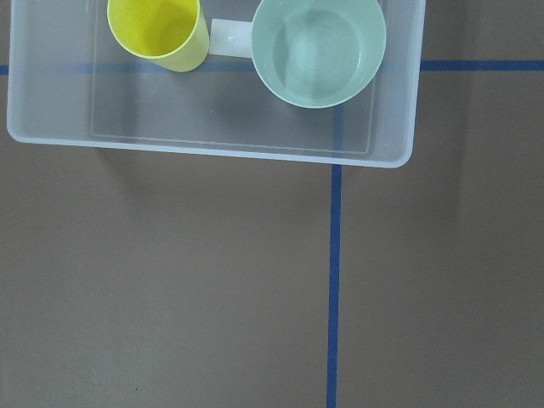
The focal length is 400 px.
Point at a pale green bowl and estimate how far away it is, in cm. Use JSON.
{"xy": [320, 48], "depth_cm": 39.2}
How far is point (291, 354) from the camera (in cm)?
41.8
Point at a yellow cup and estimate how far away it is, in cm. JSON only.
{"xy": [165, 31], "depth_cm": 40.0}
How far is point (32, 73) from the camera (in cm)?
34.0
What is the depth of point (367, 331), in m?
0.411
